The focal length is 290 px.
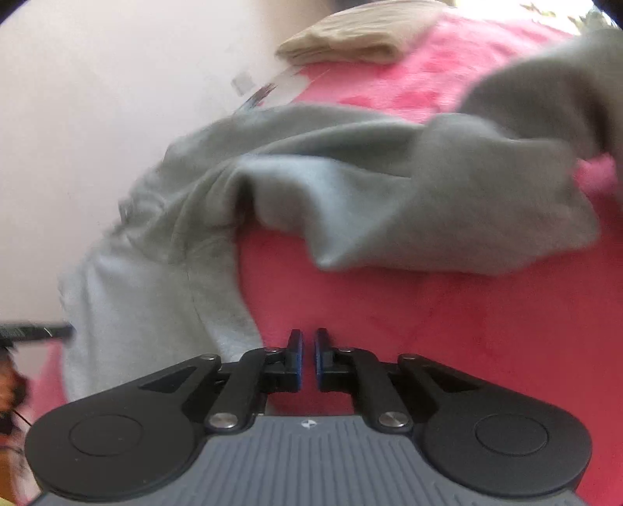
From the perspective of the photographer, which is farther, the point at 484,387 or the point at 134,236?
the point at 134,236

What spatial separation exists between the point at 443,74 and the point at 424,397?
31.1cm

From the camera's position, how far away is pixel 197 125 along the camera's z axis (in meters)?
0.960

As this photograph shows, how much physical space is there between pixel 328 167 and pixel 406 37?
27.8cm

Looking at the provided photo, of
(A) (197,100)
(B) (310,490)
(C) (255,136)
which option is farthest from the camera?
(A) (197,100)

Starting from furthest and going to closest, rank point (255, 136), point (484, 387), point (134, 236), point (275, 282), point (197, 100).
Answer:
point (197, 100) > point (134, 236) > point (255, 136) > point (275, 282) > point (484, 387)

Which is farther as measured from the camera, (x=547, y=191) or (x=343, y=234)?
(x=343, y=234)

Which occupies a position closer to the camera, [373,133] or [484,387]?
[484,387]

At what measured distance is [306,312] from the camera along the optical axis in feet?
0.528

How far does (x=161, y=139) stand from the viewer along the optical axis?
0.896 metres

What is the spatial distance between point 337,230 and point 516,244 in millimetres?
82

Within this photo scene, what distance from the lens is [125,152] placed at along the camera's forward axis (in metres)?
0.825

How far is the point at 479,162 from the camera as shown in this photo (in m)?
0.092

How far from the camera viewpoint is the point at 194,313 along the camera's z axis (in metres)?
0.188

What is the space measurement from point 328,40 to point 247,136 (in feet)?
0.632

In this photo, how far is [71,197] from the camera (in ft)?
2.458

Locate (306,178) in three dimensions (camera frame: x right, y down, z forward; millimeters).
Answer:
(-3, -41, 133)

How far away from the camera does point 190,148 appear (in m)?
0.286

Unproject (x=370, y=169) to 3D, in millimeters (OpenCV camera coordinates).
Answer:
(32, -54, 153)

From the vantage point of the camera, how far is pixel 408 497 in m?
0.036

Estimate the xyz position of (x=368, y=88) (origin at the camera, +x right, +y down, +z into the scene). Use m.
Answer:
(0.058, -0.186, 0.260)

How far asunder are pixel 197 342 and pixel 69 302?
0.304 m

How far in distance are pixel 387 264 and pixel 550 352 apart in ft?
0.311
